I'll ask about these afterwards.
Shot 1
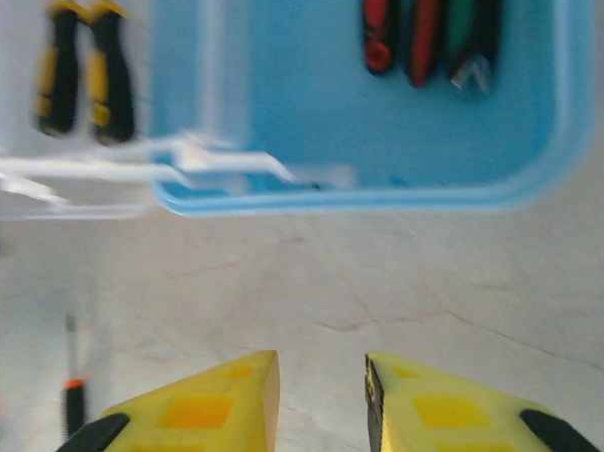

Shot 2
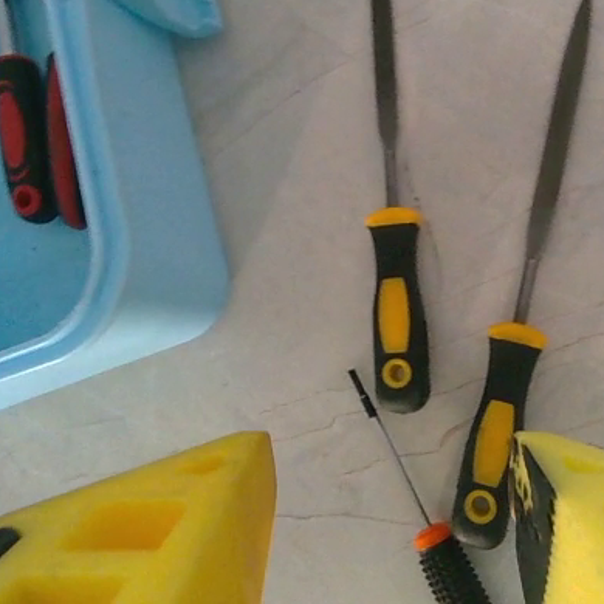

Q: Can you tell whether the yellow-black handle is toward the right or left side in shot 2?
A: right
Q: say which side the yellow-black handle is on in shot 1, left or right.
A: left
